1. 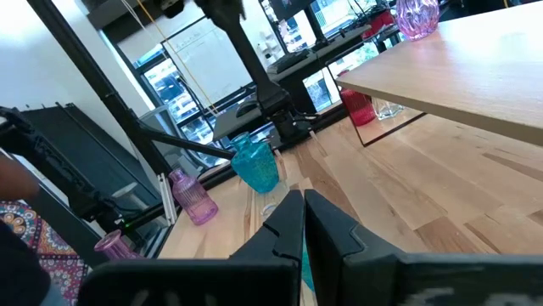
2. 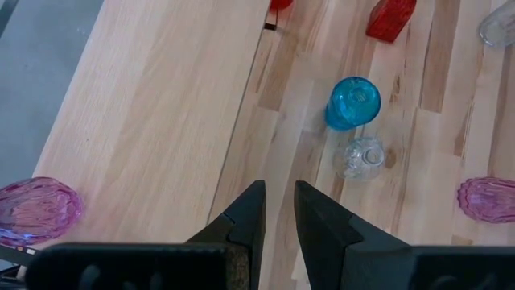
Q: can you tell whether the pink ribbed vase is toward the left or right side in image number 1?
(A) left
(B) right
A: B
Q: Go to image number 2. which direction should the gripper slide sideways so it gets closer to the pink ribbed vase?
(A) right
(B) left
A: B
